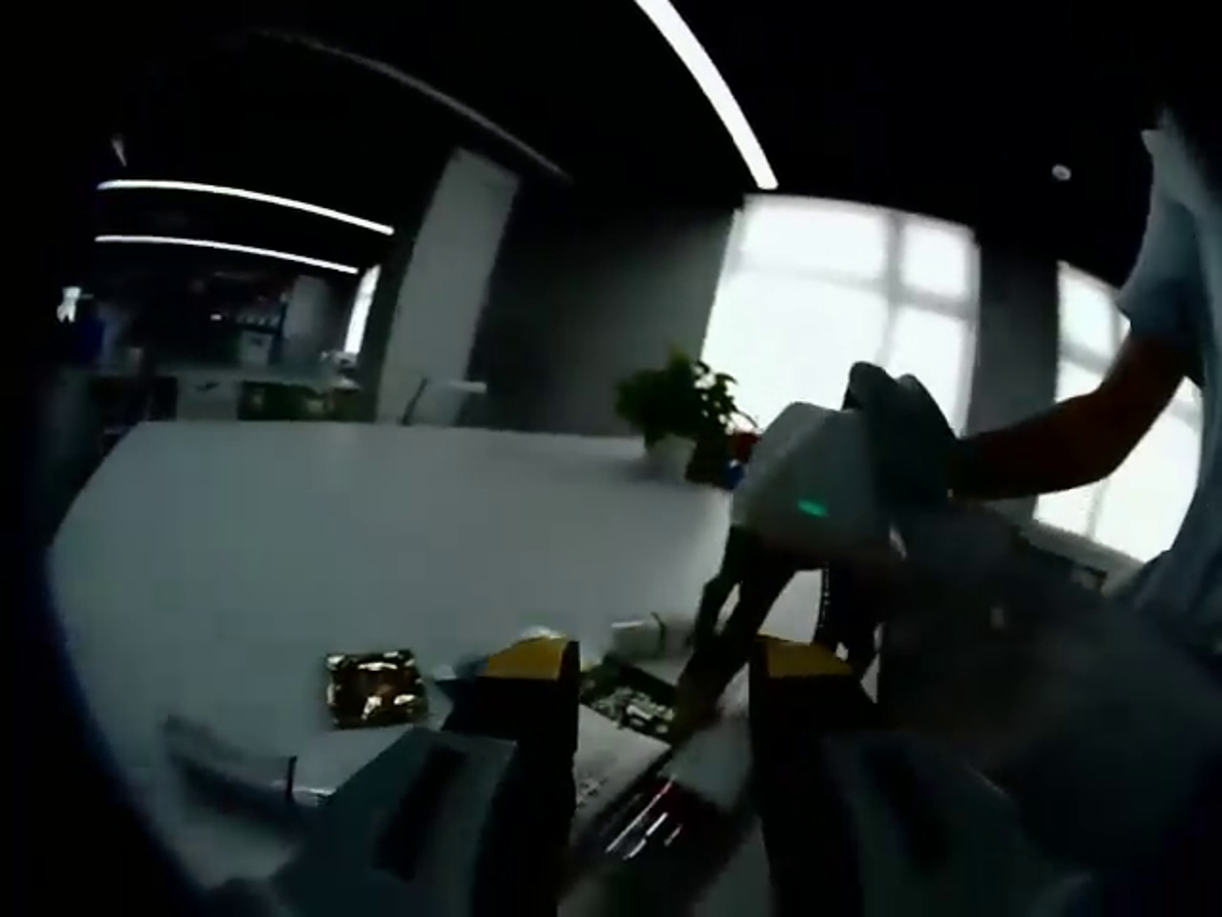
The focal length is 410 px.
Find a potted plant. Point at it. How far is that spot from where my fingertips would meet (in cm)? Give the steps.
Where the fingertips would meet: pixel (643, 626), depth ≈ 12.4 cm
Potted plant: pixel (680, 409), depth ≈ 107.3 cm
Forward = object depth - fingertip depth = 107.3 - 12.4 = 94.9 cm
Right of the fingertips ≈ 8.0 cm
Down from the fingertips ≈ -21.2 cm
Distance = √(forward² + right² + down²) = √(94.9² + 8.0² + (-21.2)²) = 97.6 cm
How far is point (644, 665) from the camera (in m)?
0.278
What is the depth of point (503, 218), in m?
2.374
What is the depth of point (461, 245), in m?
2.203
